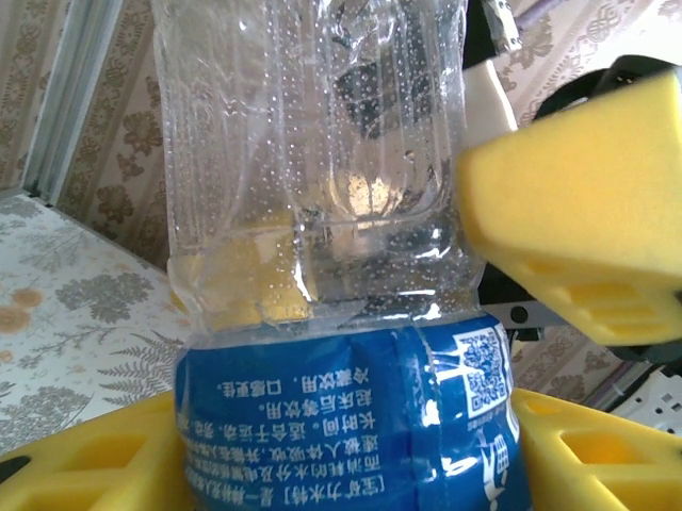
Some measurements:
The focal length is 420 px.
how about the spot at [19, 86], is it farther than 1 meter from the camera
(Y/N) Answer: N
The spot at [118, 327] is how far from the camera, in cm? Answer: I'd say 52.0 centimeters.
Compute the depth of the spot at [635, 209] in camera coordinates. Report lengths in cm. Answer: Approximately 5.9 centimeters.
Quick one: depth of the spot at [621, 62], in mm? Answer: The spot at [621, 62] sits about 180 millimeters away.
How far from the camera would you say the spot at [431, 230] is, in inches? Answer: It's roughly 2.8 inches from the lens.
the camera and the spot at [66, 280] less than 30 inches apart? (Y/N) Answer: Y
